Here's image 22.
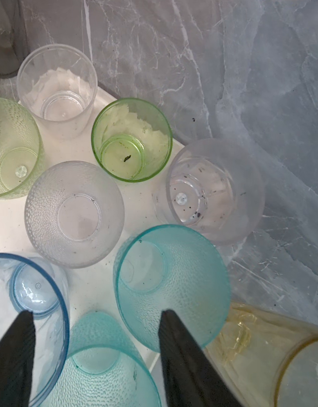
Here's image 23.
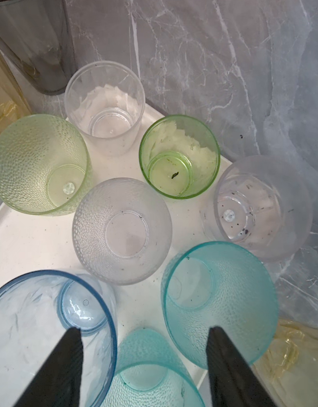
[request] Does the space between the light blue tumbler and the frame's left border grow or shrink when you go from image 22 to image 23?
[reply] Grow
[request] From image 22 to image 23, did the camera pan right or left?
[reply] Left
